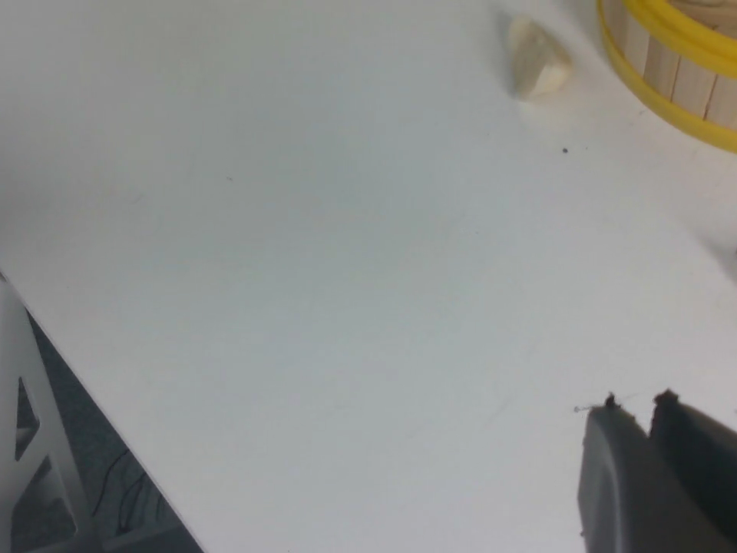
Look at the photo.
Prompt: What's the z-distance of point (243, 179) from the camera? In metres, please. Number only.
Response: 0.432

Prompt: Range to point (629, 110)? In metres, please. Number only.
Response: 0.378

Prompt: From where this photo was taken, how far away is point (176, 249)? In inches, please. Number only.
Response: 16.8

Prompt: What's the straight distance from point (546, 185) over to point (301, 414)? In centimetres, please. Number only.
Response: 17.9

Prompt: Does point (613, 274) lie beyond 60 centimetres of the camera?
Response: No

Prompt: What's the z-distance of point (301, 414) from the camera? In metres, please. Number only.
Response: 0.365

